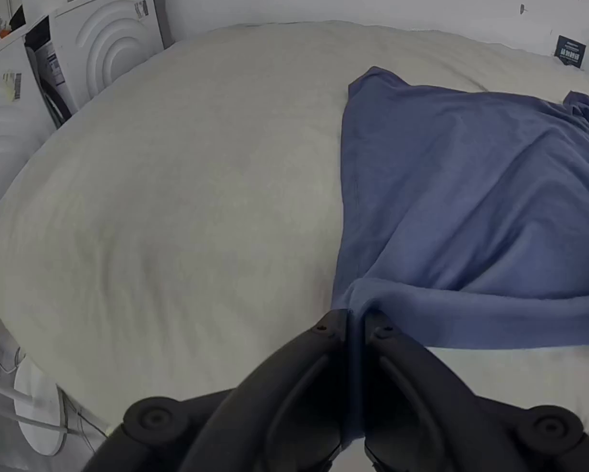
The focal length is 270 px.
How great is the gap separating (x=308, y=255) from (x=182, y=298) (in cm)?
11.6

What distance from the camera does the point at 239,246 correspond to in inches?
9.69

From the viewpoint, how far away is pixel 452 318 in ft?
0.453

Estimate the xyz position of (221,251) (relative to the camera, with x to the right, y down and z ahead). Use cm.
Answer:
(-6.6, 1.5, 24.6)

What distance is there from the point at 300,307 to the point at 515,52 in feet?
3.554

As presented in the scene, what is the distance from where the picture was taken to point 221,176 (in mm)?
306

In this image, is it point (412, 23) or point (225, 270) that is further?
point (412, 23)

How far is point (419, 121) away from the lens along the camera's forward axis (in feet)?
0.973

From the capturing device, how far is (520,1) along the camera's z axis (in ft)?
1.685

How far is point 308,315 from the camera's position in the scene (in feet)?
0.659

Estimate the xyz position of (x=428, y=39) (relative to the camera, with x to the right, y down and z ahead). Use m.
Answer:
(0.388, -0.606, 0.616)

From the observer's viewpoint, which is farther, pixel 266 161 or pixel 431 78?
pixel 431 78

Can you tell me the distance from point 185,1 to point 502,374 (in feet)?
5.135

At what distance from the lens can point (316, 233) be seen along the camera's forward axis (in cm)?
24.2

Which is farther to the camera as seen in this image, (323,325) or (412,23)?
(412,23)

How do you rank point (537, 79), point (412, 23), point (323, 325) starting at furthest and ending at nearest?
point (412, 23) → point (537, 79) → point (323, 325)

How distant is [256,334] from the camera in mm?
198

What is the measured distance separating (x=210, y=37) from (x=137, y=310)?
1010 millimetres

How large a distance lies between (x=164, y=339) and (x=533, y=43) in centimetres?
144.5

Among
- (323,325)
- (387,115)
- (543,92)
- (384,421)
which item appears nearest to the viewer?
(384,421)

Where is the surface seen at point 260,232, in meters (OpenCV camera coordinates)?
(-0.031, -0.003, 0.252)

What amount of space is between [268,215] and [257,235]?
0.024 meters

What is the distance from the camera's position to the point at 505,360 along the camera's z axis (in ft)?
0.486
